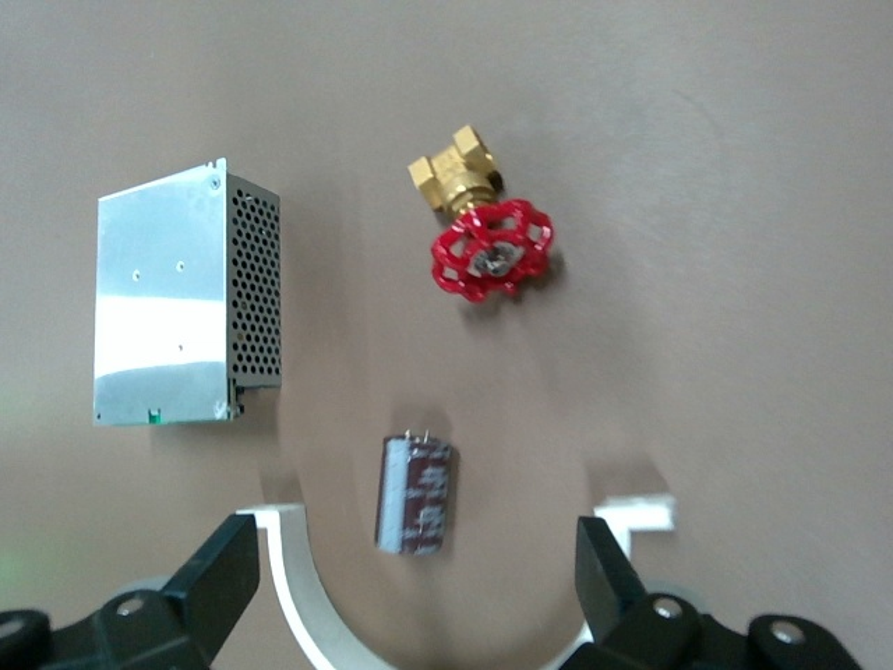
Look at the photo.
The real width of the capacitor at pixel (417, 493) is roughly 3.2 cm.
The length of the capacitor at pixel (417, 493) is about 5.0 cm.
